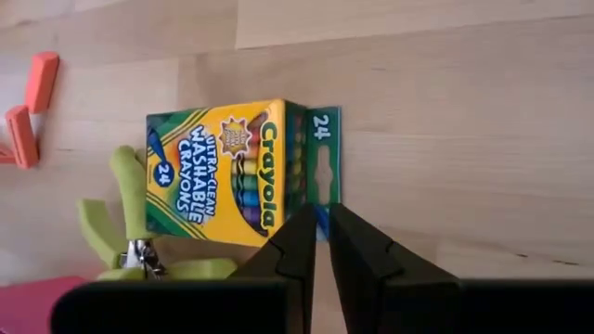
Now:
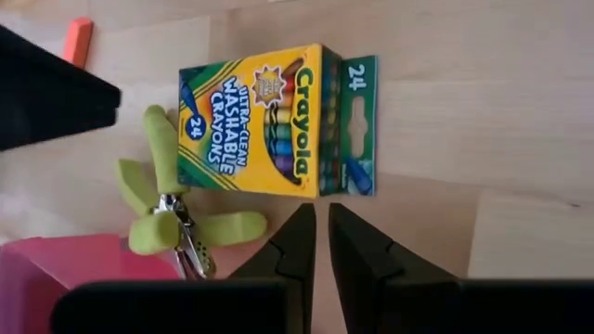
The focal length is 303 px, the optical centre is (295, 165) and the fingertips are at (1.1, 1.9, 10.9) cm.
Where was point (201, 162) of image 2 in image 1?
[170, 210]
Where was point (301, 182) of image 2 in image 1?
[268, 234]
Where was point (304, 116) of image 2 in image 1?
[270, 169]
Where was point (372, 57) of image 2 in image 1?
[336, 108]
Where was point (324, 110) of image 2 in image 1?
[288, 163]
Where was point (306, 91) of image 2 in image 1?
[271, 145]
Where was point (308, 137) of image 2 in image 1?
[274, 190]
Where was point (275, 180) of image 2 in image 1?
[243, 231]
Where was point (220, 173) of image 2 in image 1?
[189, 222]
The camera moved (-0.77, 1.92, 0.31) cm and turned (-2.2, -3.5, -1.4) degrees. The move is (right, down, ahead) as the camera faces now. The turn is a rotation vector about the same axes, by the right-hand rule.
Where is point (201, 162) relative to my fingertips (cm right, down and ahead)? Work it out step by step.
Same point in image 1: (170, 210)
Lens distortion: small
With the camera's turn undone = (170, 210) rotated by (2.2, 3.5, 1.4) degrees = (191, 195)
Parallax in y = 195 - 162 = 33 px
Pixels from centre = 195 - 165 = 30 px
Depth = (focal length * move down - pixels from centre * move ahead) / parallax = (303 * 1.92 - 30 * 0.31) / 33 = (581.76 - 9.3) / 33 = 572.46 / 33 = 17.3 cm
Right of the camera = (x - centre x) * depth / focal length = (201 - 295) * 17.3 / 303 = -5.4 cm
Down from the camera = (y - centre y) * depth / focal length = (162 - 165) * 17.3 / 303 = -0.2 cm
From the fingertips = (right, down, depth) - fingertips = (-5.4, -0.2, 17.3) - (1.1, 1.9, 10.9) = (-6.5, -2.1, 6.4) cm
Between the fingers? no
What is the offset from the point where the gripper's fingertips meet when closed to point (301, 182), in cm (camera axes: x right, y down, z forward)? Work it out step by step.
Same point in image 1: (268, 234)
Lens distortion: small
With the camera's turn undone = (268, 234) rotated by (2.2, 3.5, 1.4) degrees = (285, 221)
Parallax in y = 221 - 182 = 39 px
Pixels from centre = 221 - 165 = 56 px
Depth = (focal length * move down - pixels from centre * move ahead) / parallax = (303 * 1.92 - 56 * 0.31) / 39 = (581.76 - 17.36) / 39 = 564.4 / 39 = 14.5 cm
Right of the camera = (x - centre x) * depth / focal length = (301 - 295) * 14.5 / 303 = 0.3 cm
Down from the camera = (y - centre y) * depth / focal length = (182 - 165) * 14.5 / 303 = 0.8 cm
From the fingertips = (right, down, depth) - fingertips = (0.3, 0.8, 14.5) - (1.1, 1.9, 10.9) = (-0.8, -1.1, 3.6) cm
Between the fingers? no
